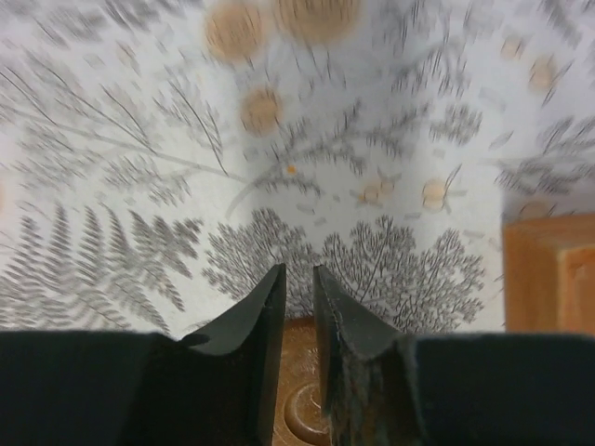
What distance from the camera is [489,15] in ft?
0.520

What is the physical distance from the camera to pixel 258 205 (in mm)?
187

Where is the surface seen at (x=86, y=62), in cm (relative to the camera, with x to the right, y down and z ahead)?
(-10.8, -8.3, 18.2)

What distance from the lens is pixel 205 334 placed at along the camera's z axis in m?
0.079

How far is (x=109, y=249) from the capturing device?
0.660ft

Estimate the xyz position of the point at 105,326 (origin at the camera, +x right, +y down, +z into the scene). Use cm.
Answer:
(-11.5, 5.9, 21.3)

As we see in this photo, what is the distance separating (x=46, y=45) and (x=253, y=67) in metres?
0.107

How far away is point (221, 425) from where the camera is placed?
54 mm

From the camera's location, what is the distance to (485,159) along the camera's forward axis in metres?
0.170

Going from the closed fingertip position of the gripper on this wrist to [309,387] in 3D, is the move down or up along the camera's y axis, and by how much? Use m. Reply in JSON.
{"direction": "down", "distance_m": 0.068}

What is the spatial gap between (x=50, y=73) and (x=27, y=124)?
0.030 metres

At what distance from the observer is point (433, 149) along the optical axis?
17.2cm

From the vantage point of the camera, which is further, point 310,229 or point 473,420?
point 310,229

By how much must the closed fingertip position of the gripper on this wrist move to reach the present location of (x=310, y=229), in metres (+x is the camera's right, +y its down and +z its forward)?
(0.006, -0.017, 0.037)

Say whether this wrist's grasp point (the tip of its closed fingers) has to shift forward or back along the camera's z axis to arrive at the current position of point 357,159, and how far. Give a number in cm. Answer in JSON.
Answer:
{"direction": "forward", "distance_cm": 2.8}

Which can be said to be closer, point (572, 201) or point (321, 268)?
point (321, 268)

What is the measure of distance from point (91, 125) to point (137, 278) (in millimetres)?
85

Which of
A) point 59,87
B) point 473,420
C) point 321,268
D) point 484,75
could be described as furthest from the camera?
point 59,87

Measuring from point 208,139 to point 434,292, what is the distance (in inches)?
5.45

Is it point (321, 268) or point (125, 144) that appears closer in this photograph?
point (321, 268)

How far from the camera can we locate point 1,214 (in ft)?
0.670

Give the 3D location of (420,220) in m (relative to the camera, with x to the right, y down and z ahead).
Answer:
(0.059, -0.003, 0.179)

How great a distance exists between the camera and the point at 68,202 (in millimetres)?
198

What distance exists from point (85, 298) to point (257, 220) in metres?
0.114

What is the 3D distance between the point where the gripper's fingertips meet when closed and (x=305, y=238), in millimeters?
40

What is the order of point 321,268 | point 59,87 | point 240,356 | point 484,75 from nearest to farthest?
point 240,356, point 321,268, point 484,75, point 59,87

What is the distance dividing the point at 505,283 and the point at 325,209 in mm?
97
